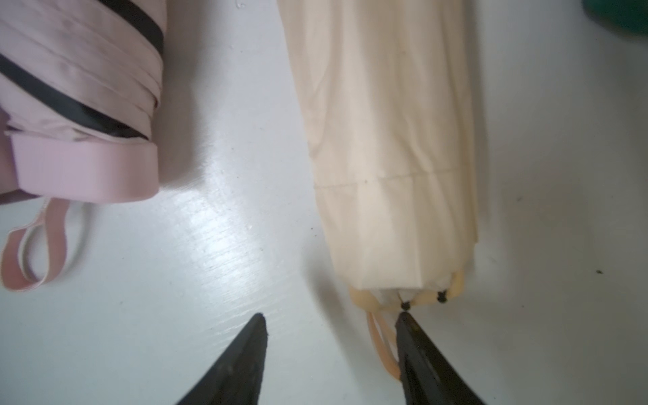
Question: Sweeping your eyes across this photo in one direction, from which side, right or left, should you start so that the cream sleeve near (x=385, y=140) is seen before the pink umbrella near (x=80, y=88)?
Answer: right

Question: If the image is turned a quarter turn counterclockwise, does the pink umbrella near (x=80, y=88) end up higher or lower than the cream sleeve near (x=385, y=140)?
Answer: lower

